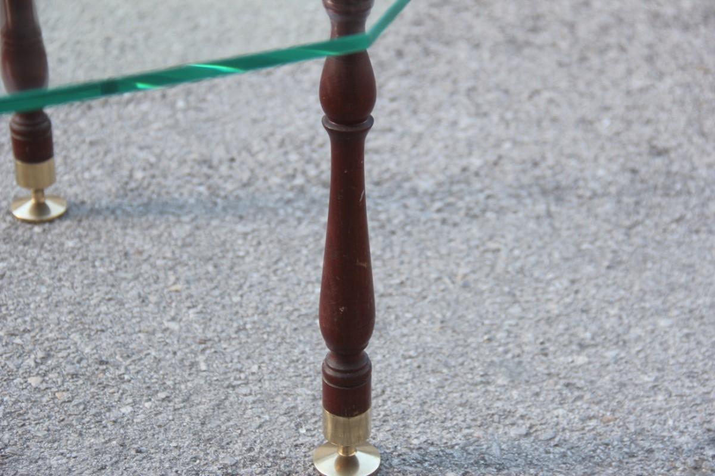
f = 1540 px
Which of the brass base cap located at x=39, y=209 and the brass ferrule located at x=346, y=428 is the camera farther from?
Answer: brass base cap
